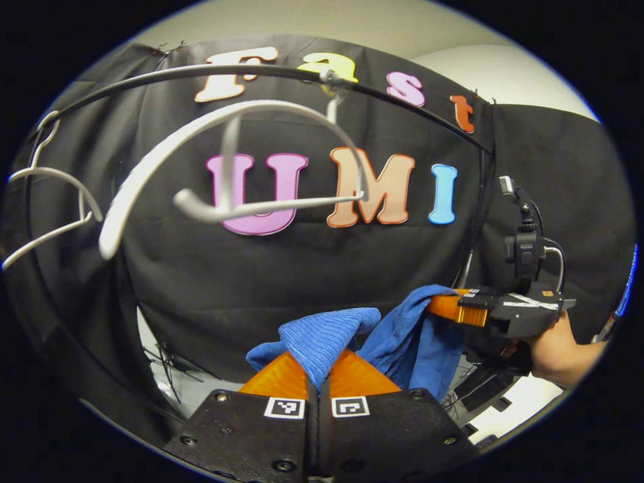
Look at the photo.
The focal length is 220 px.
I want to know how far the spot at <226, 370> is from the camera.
about 77.7 centimetres
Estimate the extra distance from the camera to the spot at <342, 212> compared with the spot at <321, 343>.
about 53.9 centimetres
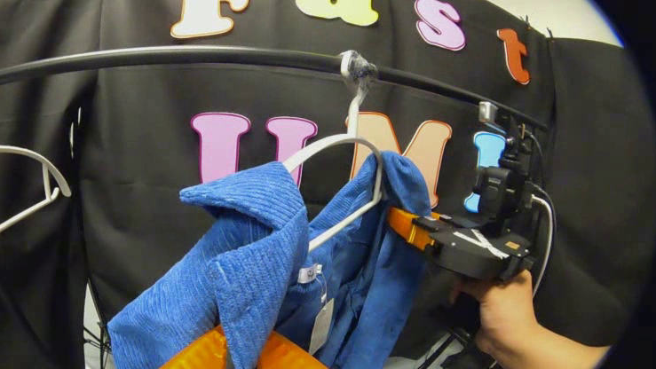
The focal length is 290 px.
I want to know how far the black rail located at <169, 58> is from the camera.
about 16.8 centimetres
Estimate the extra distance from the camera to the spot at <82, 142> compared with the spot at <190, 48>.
about 32.5 centimetres
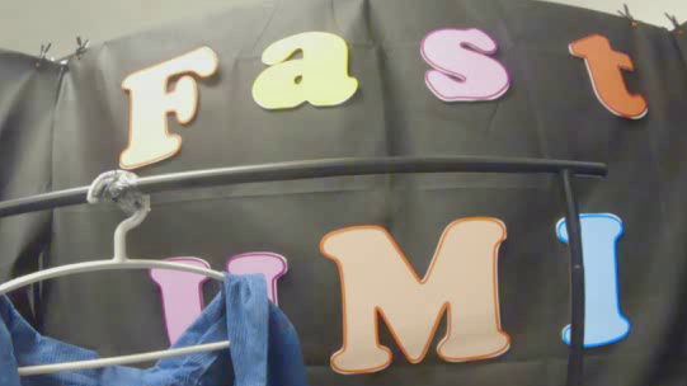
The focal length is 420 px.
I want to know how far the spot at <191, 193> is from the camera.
about 81.6 centimetres
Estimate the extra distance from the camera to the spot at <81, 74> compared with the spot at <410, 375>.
about 30.1 centimetres
